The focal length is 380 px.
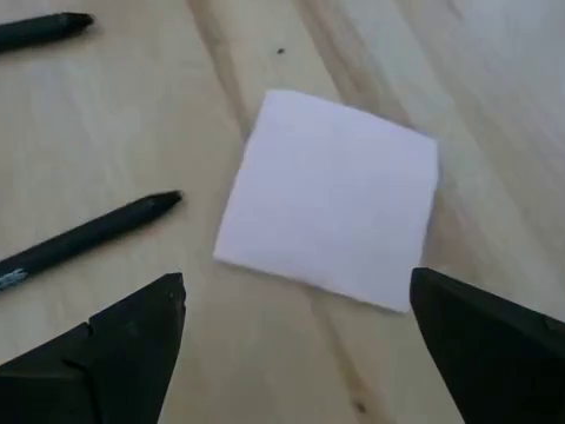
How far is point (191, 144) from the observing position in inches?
6.22

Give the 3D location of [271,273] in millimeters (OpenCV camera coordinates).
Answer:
(-4, 24, 146)

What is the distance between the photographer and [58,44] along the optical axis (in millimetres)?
166

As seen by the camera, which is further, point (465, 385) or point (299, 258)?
point (299, 258)

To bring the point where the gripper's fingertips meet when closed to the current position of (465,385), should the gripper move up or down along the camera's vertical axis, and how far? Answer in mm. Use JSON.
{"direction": "down", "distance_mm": 18}

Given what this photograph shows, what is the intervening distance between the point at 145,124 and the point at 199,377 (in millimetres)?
104

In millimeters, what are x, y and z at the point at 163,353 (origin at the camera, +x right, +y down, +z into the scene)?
(-28, 33, 86)

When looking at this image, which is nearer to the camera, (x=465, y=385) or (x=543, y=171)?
(x=465, y=385)

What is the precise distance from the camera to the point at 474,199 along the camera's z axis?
162mm

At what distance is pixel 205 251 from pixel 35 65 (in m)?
0.114

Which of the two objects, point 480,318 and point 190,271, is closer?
point 480,318

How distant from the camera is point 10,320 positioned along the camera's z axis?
5.21 inches

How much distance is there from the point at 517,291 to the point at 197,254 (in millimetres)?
126

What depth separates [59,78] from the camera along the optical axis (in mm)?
161

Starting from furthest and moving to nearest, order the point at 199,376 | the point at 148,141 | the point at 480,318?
the point at 148,141
the point at 199,376
the point at 480,318

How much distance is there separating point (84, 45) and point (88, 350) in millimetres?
155

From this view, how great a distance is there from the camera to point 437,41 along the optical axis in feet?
0.601

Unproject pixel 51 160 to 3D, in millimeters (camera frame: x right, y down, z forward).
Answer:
(-95, -21, 151)

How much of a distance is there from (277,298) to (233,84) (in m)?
0.094

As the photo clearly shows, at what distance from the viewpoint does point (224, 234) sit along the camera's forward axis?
0.148 meters

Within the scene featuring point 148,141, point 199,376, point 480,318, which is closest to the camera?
point 480,318

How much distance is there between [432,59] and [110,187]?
0.154 metres

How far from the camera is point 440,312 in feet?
0.303

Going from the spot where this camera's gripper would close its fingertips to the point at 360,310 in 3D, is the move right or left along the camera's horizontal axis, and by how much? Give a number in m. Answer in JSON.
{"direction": "right", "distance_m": 0.026}

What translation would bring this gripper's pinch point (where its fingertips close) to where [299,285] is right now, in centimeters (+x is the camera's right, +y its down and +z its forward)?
(0.3, 0.8, 3.6)

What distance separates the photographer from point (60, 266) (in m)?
0.139

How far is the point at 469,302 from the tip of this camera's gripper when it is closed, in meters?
0.045
